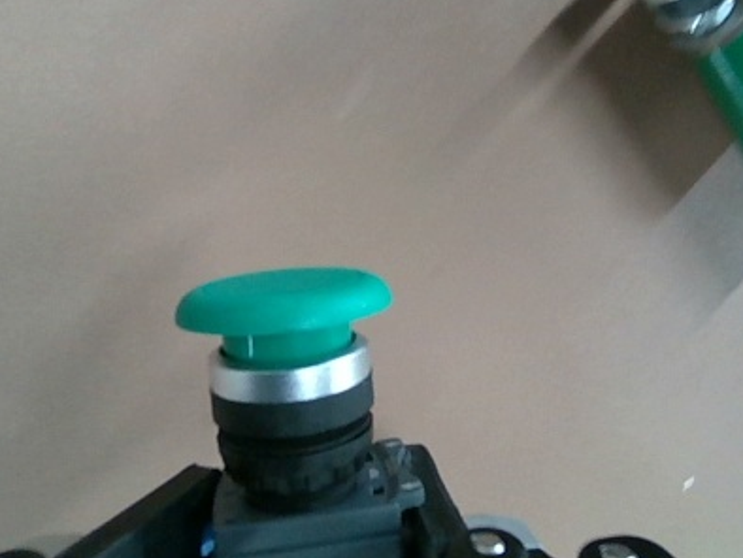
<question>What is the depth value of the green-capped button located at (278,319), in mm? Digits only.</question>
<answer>120</answer>
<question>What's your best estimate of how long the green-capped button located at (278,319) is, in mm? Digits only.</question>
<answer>35</answer>
